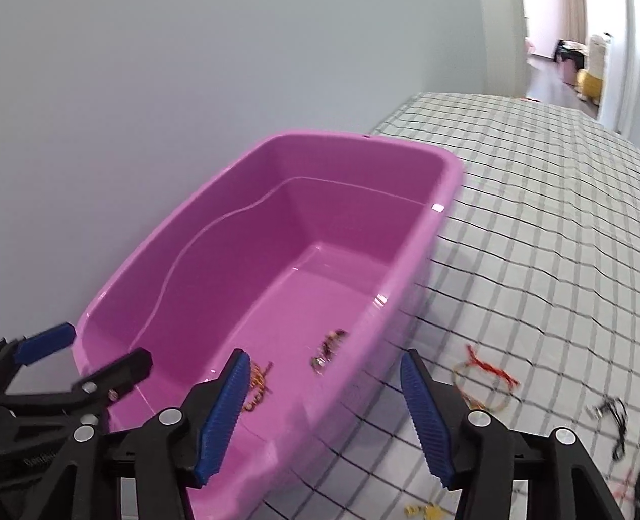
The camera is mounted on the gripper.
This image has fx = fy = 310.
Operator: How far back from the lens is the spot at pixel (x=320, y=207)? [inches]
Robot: 16.4 inches
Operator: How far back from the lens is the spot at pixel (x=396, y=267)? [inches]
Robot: 7.3 inches
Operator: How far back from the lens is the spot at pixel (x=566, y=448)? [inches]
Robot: 2.0 inches
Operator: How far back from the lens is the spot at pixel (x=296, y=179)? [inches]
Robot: 15.7 inches
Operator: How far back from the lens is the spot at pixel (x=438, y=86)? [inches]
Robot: 36.4 inches
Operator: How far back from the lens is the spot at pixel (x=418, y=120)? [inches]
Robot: 27.4 inches
